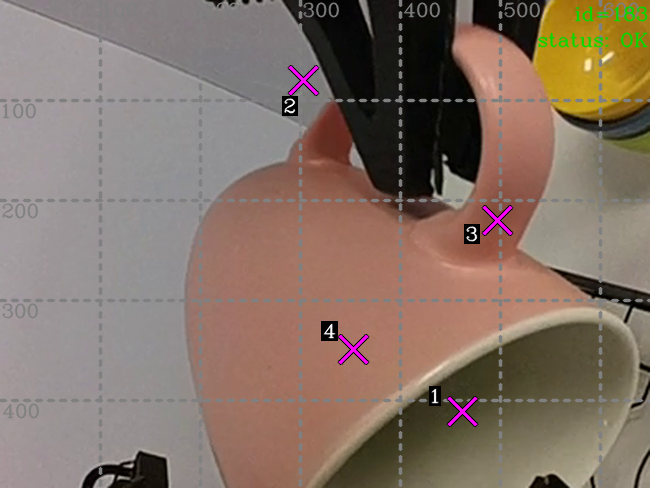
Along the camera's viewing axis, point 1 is twelve centimetres out.
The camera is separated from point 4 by seven centimetres.
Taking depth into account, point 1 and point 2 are sixty-four centimetres apart.
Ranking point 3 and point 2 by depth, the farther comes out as point 2.
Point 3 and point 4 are three centimetres apart.
